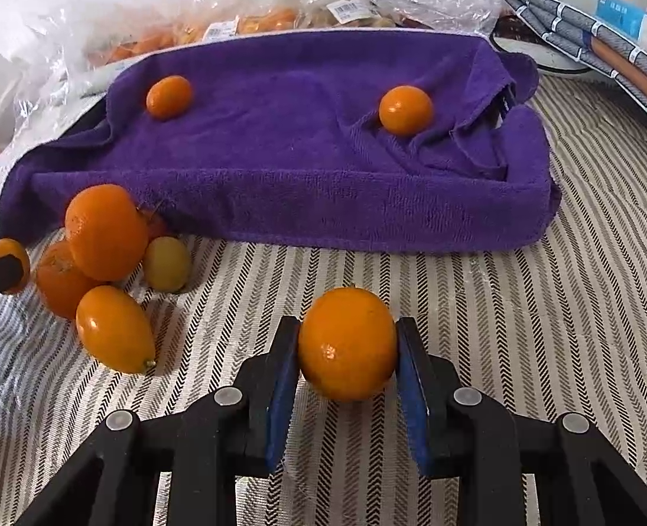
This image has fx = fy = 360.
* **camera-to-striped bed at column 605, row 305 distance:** 12.5 centimeters.
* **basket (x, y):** Not in frame.
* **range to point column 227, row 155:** 21.8 centimeters.
